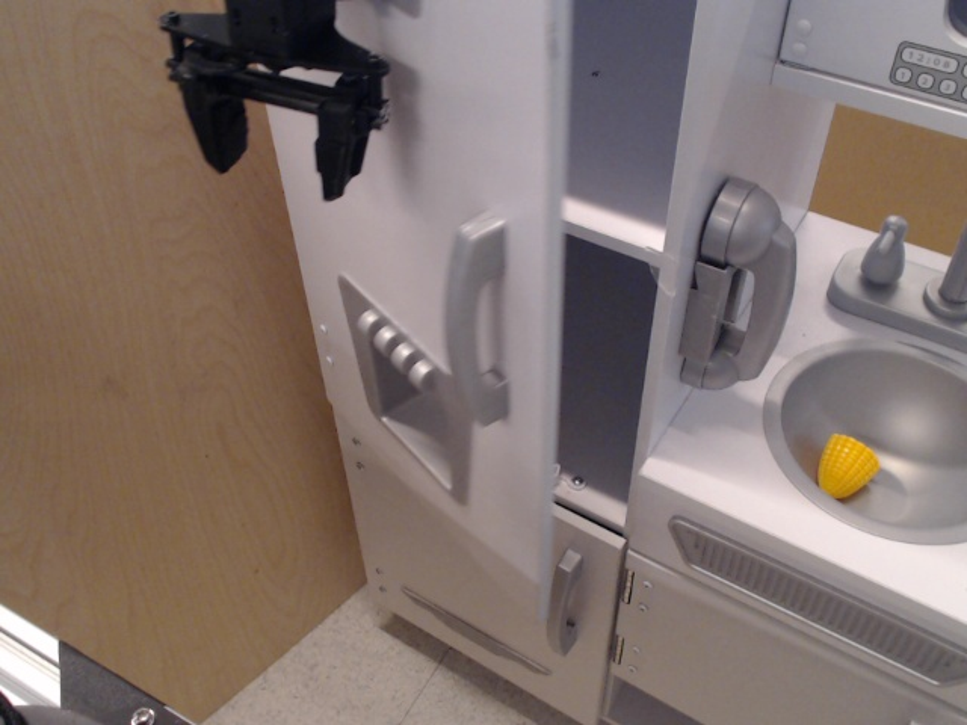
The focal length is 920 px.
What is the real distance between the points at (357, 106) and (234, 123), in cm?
7.4
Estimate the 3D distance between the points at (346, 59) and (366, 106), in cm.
2.1
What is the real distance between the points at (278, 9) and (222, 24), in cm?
4.5
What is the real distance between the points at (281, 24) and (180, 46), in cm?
6.2
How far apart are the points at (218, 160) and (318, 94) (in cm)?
6.5
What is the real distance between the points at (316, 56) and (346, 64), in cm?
1.4
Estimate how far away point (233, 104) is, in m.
0.423
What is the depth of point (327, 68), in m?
0.378
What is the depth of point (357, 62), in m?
0.380
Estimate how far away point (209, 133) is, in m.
0.415
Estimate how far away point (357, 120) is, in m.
0.395
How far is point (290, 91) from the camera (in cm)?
39.6
